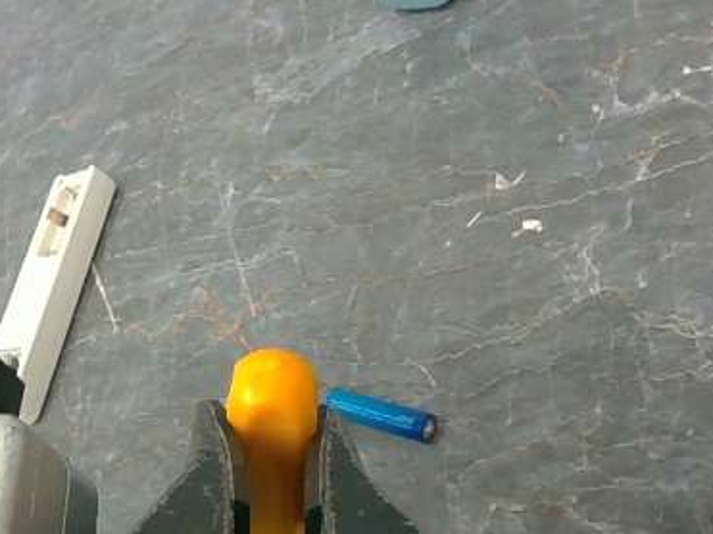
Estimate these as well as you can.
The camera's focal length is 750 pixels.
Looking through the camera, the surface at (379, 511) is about 0.098 meters away.
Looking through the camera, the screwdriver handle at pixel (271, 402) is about 0.120 meters away.
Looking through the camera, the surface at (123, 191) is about 0.428 meters away.
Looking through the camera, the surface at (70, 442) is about 0.346 meters away.
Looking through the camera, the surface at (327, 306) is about 0.307 meters away.
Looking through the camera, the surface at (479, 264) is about 0.280 meters away.
